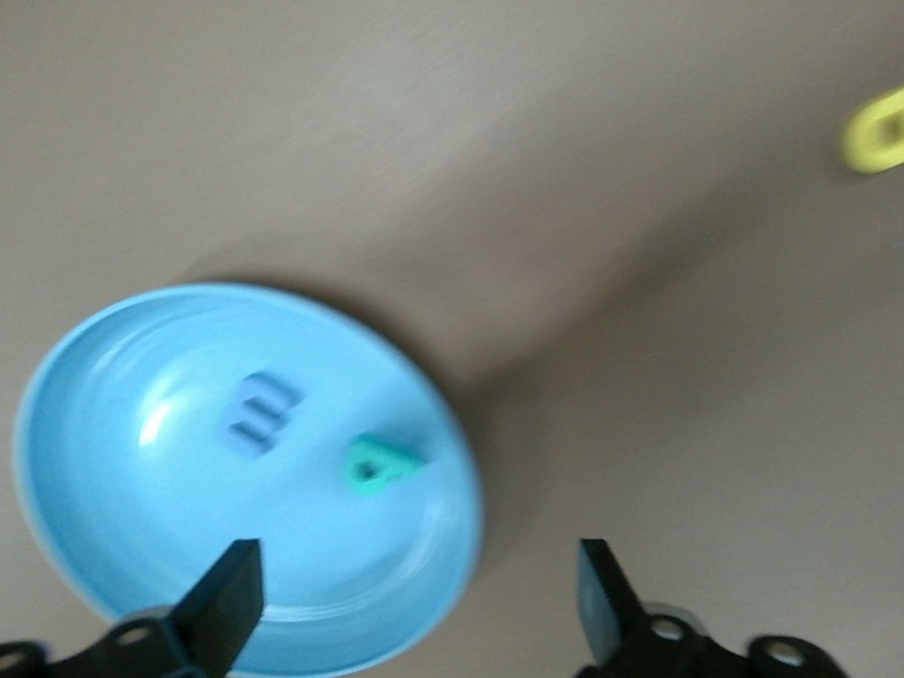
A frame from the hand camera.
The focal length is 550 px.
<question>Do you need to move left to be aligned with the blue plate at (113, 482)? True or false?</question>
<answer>True.</answer>
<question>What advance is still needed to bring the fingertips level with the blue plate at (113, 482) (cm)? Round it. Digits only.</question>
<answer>9</answer>
